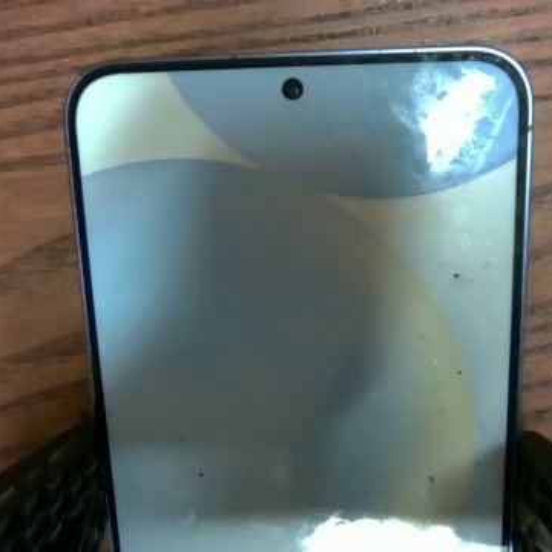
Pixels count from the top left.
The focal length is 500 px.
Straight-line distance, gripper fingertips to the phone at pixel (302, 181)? 51 millimetres
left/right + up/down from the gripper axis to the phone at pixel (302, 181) 1 millimetre left, then 50 millimetres up
